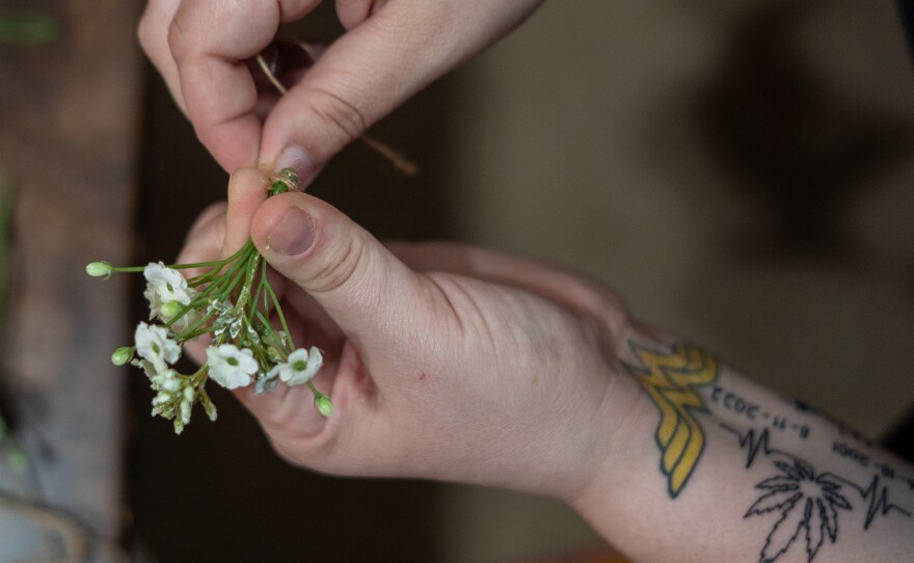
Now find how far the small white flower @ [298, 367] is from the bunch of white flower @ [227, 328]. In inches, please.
0.9 inches
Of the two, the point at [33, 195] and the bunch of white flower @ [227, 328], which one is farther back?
the point at [33, 195]
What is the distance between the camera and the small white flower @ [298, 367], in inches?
13.3 inches
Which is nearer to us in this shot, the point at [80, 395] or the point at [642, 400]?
the point at [642, 400]
